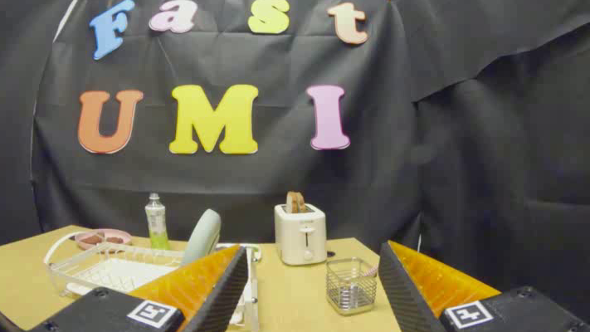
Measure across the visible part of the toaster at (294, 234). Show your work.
Physical span ≈ 13.3 cm
Edge pixels: (275, 234), (326, 234)
Span in pixels = 326 - 275 = 51 px
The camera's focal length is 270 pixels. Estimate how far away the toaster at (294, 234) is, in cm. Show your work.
Depth = focal length × physical span / span in pixels = 270 × 13.3 / 51 = 70.4 cm
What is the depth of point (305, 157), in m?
1.044
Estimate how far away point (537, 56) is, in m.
0.491
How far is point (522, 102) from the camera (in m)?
0.574
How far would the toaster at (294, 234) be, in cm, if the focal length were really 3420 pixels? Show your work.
Depth = focal length × physical span / span in pixels = 3420 × 13.3 / 51 = 891.9 cm
